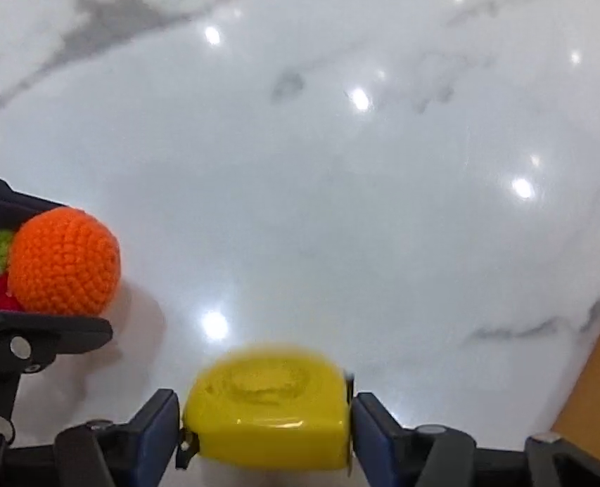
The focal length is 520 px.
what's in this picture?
a gripper is holding a shiny yellow object over a glossy white marbled surface, with an orange crocheted ball between black jaws at the left.

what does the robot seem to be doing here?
it seems to be picking up or moving a yellow object with its gripper.

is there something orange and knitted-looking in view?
yes, there is

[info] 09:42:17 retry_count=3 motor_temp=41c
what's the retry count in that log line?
3 retries

Say how far the point at column 268, row 413 is from the surface at column 148, row 367. Answer in mm.
96

If I'm looking through this camera, how far away is the point at column 268, row 413? Answer in mm.
118

Which one is more in the foreground, the surface at column 7, row 124 or the surface at column 597, row 285?
surface at column 597, row 285

Depth difference? the surface at column 340, row 1 vs. the surface at column 137, row 337. Answer in mm.
80

